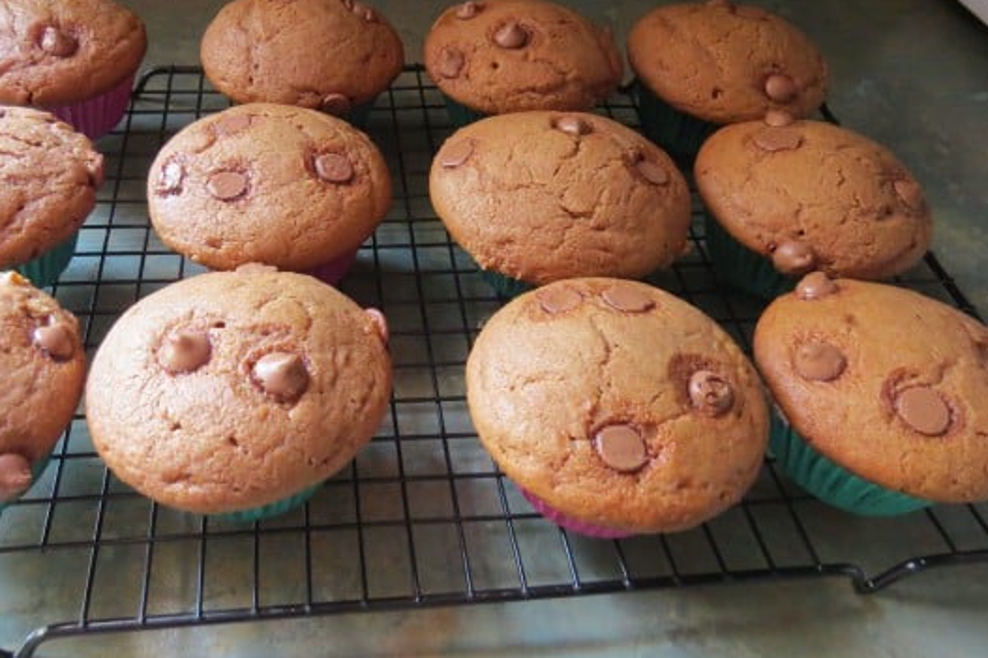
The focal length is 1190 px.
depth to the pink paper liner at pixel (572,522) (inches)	11.4
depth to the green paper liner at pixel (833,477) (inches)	11.8
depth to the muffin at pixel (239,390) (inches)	11.0
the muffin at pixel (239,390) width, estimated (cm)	7.3
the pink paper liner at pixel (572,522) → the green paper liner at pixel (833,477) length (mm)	68
